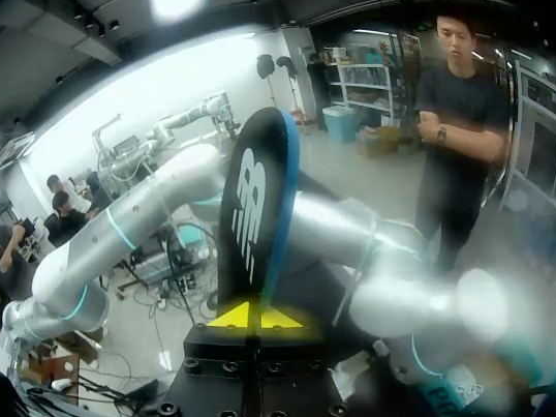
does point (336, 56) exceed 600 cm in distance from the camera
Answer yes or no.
no
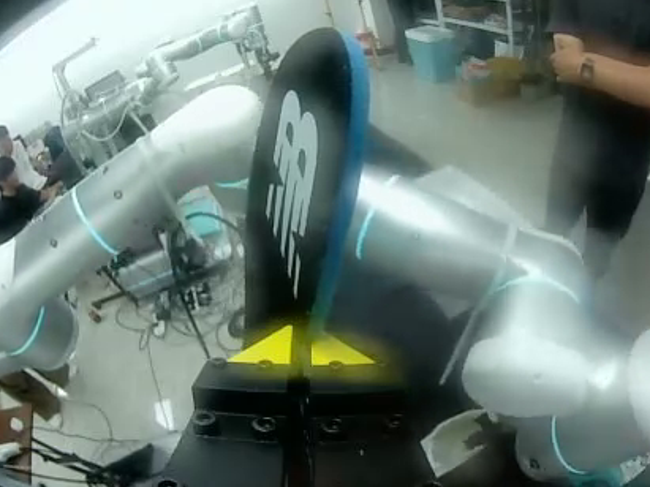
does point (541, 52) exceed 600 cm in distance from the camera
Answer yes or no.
no
